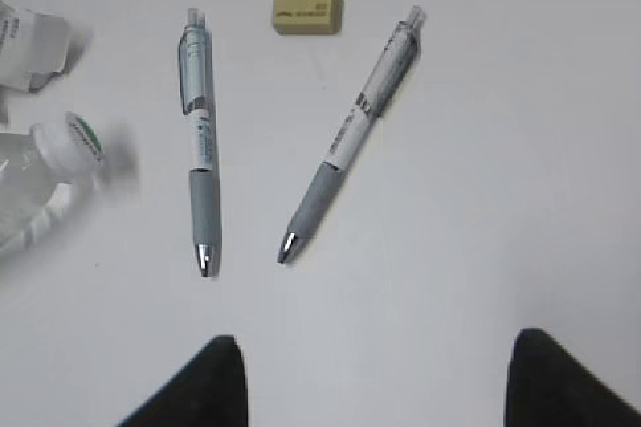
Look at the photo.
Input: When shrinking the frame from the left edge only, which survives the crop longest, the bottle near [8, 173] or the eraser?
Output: the eraser
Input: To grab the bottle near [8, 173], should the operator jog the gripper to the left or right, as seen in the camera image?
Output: left
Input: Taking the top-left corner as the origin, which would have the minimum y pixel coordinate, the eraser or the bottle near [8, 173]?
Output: the eraser
